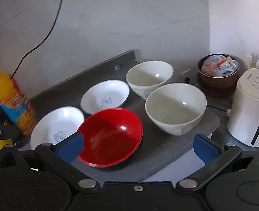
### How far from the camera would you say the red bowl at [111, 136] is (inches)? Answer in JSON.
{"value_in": 16.7}

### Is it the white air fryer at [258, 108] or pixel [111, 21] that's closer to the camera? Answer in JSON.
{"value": "white air fryer at [258, 108]"}

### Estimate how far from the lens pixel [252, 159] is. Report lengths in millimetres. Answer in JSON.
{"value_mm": 69}

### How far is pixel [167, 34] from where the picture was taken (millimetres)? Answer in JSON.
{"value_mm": 781}

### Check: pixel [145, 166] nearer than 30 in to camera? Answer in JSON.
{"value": true}

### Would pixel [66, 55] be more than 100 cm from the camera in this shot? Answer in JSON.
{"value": false}

